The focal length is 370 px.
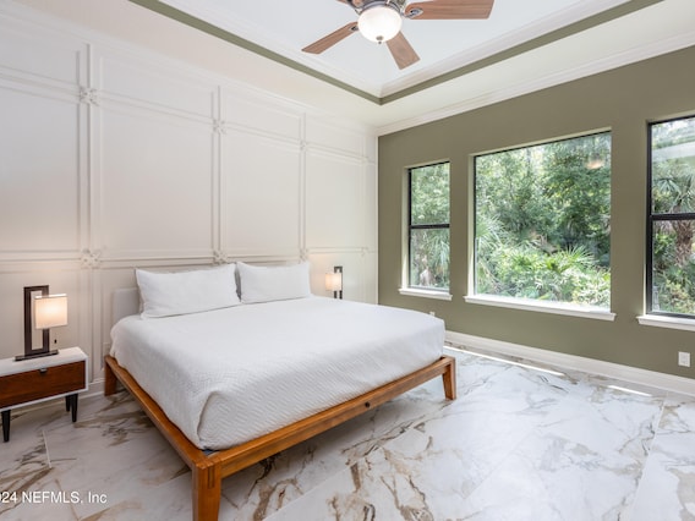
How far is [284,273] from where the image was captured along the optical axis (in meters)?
3.91

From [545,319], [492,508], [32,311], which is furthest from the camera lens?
[545,319]

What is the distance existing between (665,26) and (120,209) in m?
4.50

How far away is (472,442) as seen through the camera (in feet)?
7.40

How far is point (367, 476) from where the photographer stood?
1944 millimetres

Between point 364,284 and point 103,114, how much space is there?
3418 millimetres

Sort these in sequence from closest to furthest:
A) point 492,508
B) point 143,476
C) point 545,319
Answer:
point 492,508 → point 143,476 → point 545,319

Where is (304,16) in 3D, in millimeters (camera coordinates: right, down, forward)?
(-347, -1979, 3041)

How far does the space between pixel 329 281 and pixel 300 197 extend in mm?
1074

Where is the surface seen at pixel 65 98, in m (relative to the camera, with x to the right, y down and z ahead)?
(-2.14, -1.23, 2.94)

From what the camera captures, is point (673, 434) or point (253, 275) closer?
point (673, 434)

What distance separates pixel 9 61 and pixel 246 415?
9.89ft

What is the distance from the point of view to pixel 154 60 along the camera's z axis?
3.32 meters

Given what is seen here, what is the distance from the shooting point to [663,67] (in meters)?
2.91

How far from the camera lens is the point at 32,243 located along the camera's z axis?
2843 mm

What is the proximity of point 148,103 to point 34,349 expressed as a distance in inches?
84.3

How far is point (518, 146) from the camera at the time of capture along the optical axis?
12.7 feet

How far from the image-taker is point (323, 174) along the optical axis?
185 inches

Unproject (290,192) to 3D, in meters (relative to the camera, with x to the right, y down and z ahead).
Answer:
(-0.65, -0.79, 4.36)

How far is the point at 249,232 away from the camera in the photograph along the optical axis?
4.04 m

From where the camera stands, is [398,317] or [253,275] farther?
[253,275]

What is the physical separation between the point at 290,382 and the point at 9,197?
8.21 ft

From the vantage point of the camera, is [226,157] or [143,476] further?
[226,157]
